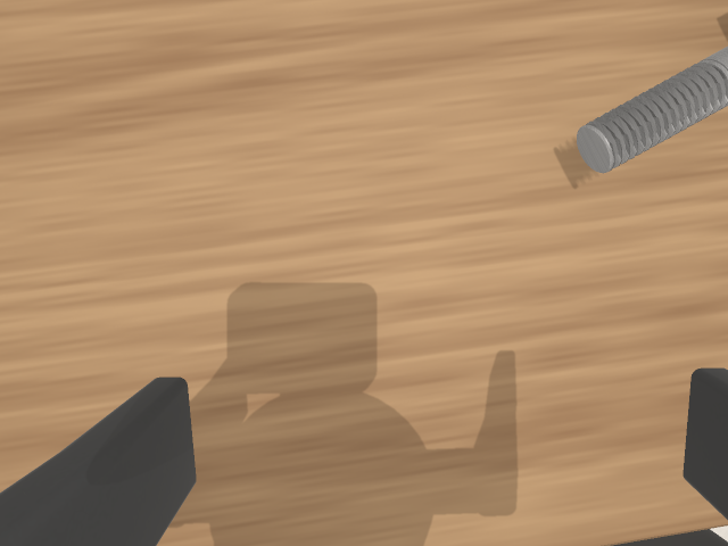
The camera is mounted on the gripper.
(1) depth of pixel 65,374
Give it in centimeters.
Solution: around 20.5 centimeters
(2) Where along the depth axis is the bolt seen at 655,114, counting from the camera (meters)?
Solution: around 0.183 meters
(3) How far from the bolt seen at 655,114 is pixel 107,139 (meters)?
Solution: around 0.205 meters
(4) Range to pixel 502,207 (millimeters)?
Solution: around 213 millimeters
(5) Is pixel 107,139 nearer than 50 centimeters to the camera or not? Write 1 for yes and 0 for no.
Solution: 1
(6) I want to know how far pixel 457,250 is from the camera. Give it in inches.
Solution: around 8.4 inches
